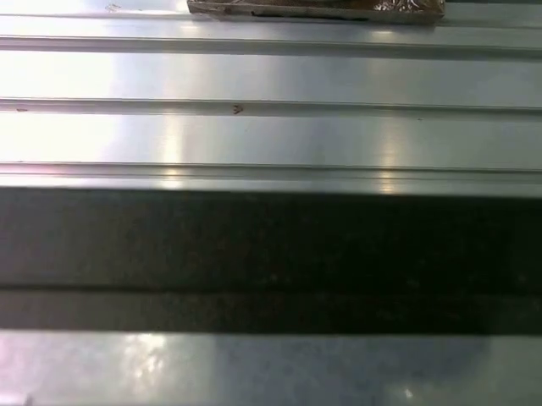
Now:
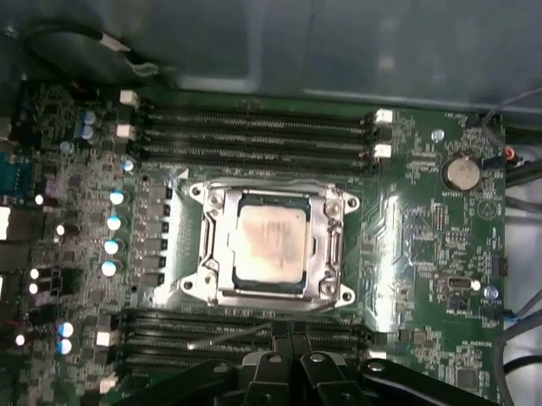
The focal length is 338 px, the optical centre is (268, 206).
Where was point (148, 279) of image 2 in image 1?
out of view
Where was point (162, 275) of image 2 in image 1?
out of view
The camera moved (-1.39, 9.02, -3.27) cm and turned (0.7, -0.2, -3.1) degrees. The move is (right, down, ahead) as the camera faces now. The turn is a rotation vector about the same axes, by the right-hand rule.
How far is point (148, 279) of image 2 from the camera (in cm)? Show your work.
Match in image 1: out of view, so can't triangulate
Estimated depth ≈ 19.2 cm
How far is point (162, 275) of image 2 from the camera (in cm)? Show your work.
Match in image 1: out of view, so can't triangulate
Estimated depth ≈ 19.7 cm
